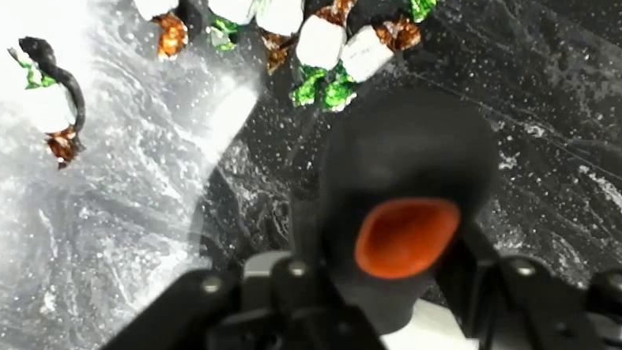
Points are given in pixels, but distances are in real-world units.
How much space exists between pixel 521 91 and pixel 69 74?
0.224 meters

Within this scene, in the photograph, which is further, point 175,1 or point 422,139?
point 175,1

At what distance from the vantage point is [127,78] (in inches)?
10.80

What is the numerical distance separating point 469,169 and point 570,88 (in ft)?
0.651

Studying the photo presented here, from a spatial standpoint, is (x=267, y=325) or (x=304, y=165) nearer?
(x=267, y=325)

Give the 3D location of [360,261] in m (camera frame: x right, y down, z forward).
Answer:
(0.012, 0.022, 0.149)

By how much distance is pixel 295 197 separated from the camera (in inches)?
12.32

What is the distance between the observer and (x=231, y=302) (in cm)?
11.8

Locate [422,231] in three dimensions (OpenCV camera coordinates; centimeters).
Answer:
(2.7, 1.4, 14.6)

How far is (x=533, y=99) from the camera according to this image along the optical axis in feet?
1.003

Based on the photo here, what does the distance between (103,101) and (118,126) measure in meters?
0.015

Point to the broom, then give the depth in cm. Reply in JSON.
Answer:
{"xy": [405, 157], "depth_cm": 13.3}

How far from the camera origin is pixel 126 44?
0.268 metres

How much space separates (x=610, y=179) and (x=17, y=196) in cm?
32.0

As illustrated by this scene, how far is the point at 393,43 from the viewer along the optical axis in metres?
0.275

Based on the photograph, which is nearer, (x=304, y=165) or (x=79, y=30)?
(x=79, y=30)

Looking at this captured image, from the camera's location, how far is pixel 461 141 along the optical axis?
0.134 metres

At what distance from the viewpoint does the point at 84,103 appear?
27.7 cm
